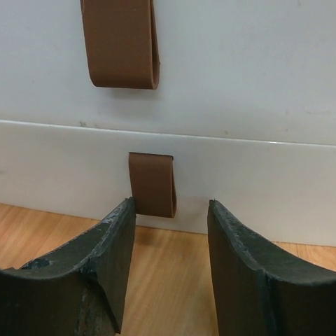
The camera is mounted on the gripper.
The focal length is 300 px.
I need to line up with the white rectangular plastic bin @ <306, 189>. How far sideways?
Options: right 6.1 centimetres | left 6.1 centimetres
right 6.1 centimetres
